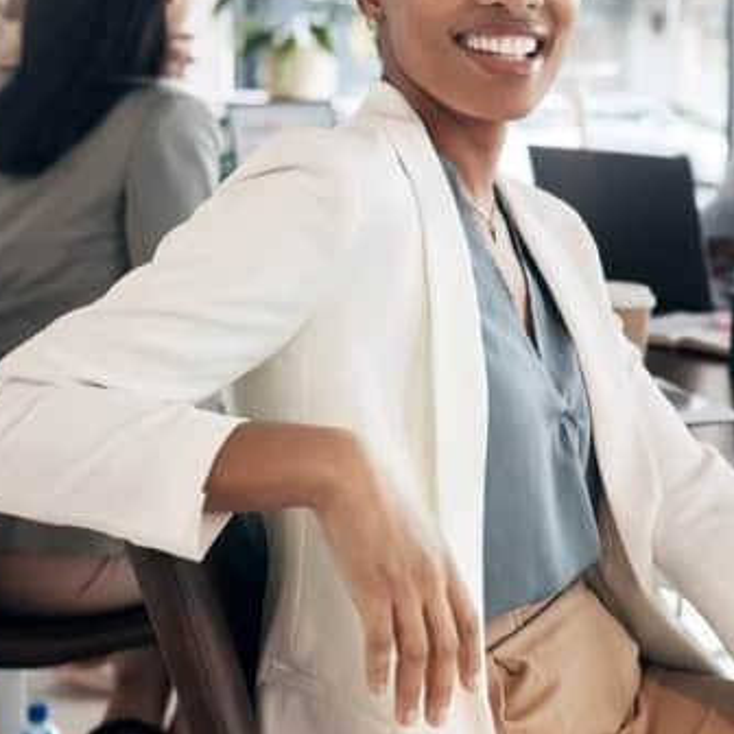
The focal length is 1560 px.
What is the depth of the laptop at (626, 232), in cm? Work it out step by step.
Opposite edges: (534, 181), (694, 182)
Real size: about 22.5 cm
Size in pixels = sqrt((694 - 534)^2 + (182 - 181)^2) = 160 px
Depth = focal length * real size / size in pixels = 1560 * 22.5 / 160 = 219.4 cm
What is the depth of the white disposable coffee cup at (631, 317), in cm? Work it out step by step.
Opposite edges: (623, 282), (643, 354)
Real size: about 8.3 cm
Size in pixels = sqrt((643 - 623)^2 + (354 - 282)^2) = 75 px
Depth = focal length * real size / size in pixels = 1560 * 8.3 / 75 = 172.6 cm
